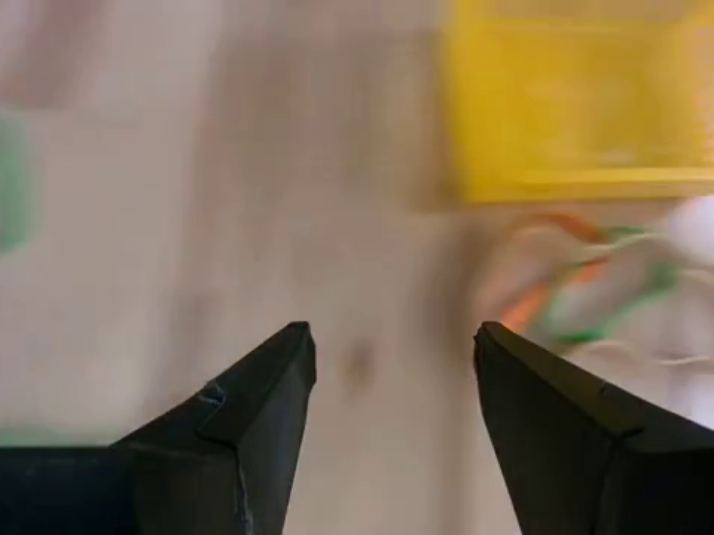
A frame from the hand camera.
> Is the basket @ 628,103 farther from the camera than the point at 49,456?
Yes
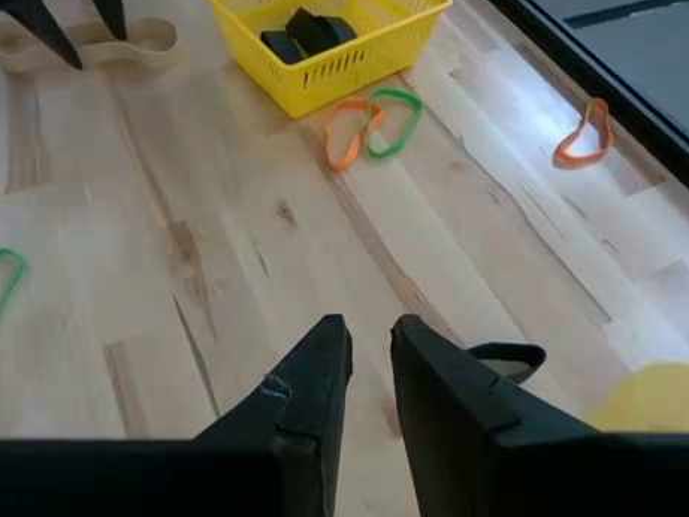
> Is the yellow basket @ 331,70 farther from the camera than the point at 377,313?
Yes
